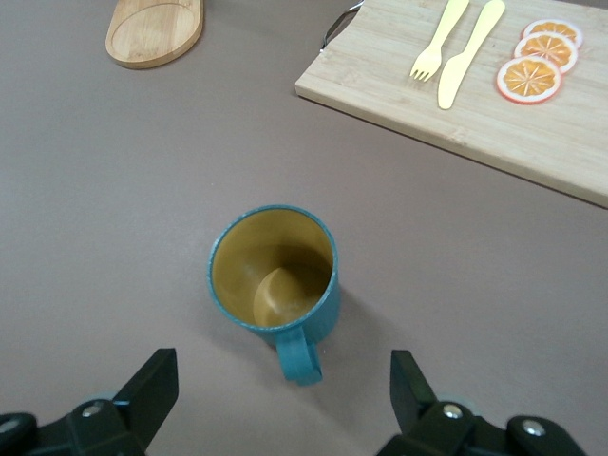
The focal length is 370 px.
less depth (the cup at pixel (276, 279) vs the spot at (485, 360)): spot at (485, 360)
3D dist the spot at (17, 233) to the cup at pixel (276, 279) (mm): 294
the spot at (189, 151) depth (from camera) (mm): 410
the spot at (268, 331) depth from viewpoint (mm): 212
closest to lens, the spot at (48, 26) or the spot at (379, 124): spot at (379, 124)
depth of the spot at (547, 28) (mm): 393
